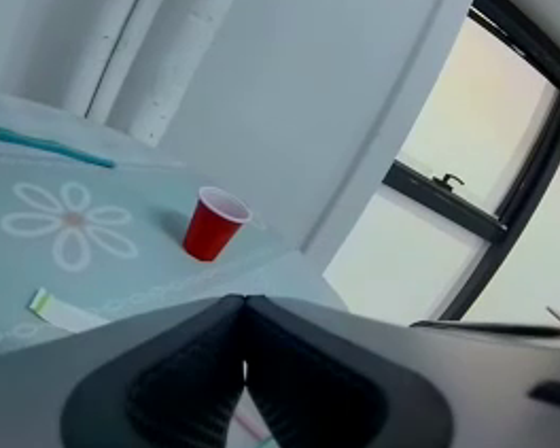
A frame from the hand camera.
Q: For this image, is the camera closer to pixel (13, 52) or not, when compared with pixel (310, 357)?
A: no
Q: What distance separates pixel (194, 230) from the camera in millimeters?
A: Somewhere near 396 millimeters.
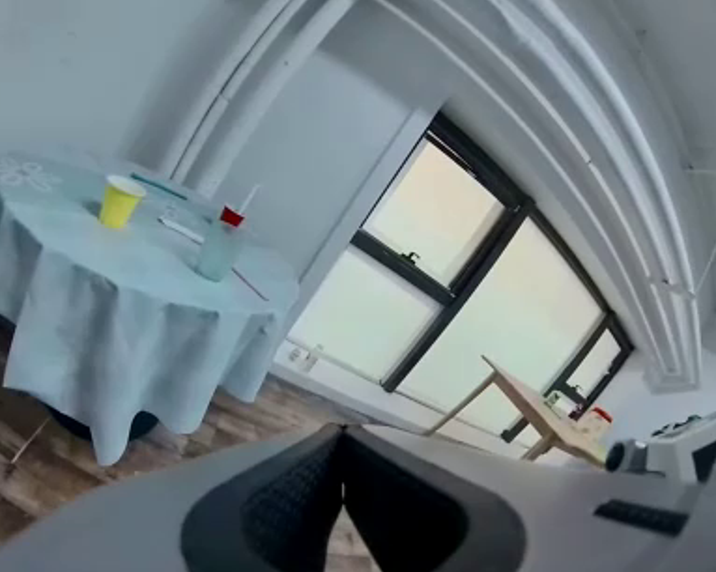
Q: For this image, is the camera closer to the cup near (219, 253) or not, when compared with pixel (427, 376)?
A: yes
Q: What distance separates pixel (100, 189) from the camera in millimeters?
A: Somewhere near 461 millimeters.
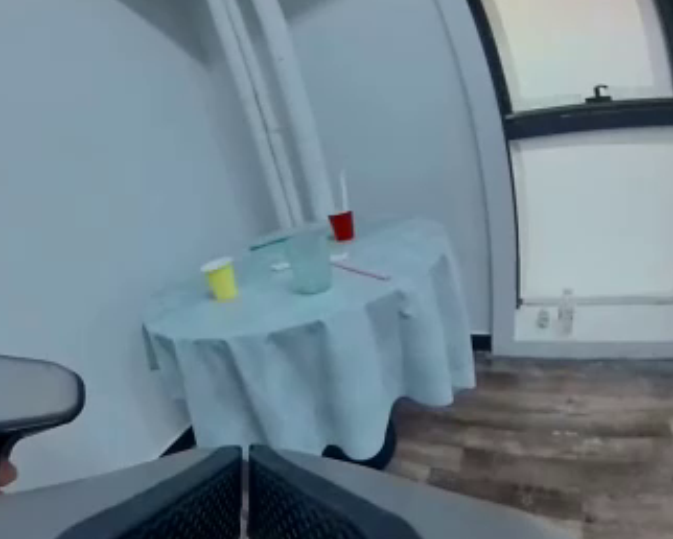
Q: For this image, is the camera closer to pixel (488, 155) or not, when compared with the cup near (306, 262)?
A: no
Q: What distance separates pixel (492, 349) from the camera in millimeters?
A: Somewhere near 1388 millimeters.
